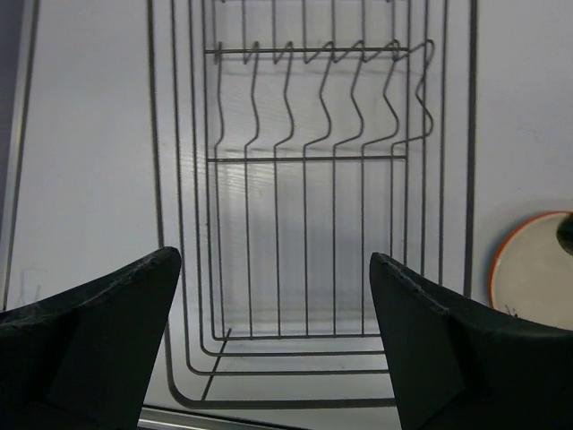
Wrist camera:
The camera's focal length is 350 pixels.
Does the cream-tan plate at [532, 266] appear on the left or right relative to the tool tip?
Right, that's it.

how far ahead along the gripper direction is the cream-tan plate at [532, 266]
Estimated 12.9 cm.

